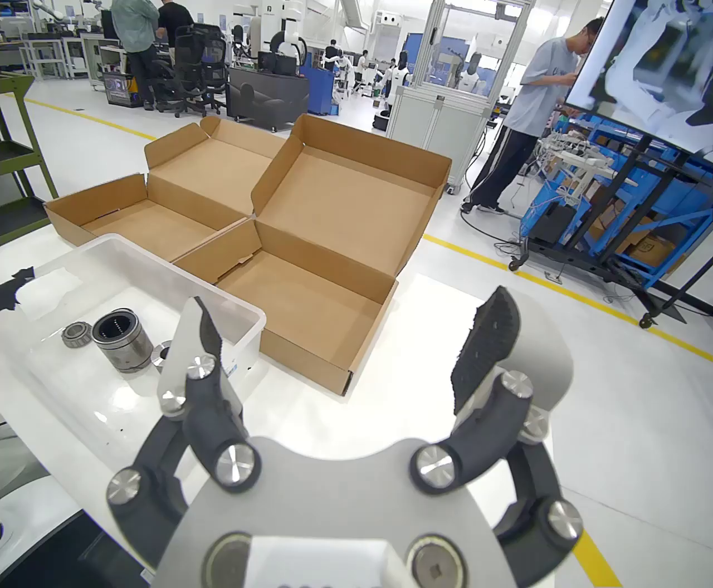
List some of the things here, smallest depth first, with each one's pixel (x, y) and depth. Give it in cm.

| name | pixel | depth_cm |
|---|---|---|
| clear plastic bin | [112, 412] | 30.3 |
| metal cylindrical bearing | [120, 334] | 33.3 |
| open brown cardboard box | [341, 210] | 51.2 |
| open brown cardboard box | [200, 180] | 59.3 |
| white humanoid robot | [469, 78] | 238.5 |
| white humanoid robot | [276, 27] | 257.8 |
| black office chair | [181, 88] | 287.8 |
| black office chair | [215, 69] | 298.4 |
| white humanoid robot | [401, 75] | 383.2 |

